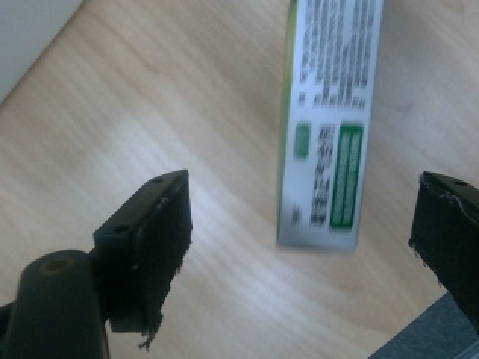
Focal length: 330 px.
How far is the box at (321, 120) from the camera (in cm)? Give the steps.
Physical span ≈ 2.8 cm
Edge pixels: (284, 116), (369, 125)
Span in pixels = √((369 − 284)² + (125 − 116)²) = 85 px
Depth = focal length × physical span / span in pixels = 330 × 2.8 / 85 = 10.9 cm
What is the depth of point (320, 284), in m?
0.213
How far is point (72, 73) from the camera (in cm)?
19.3
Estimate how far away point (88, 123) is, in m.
0.198
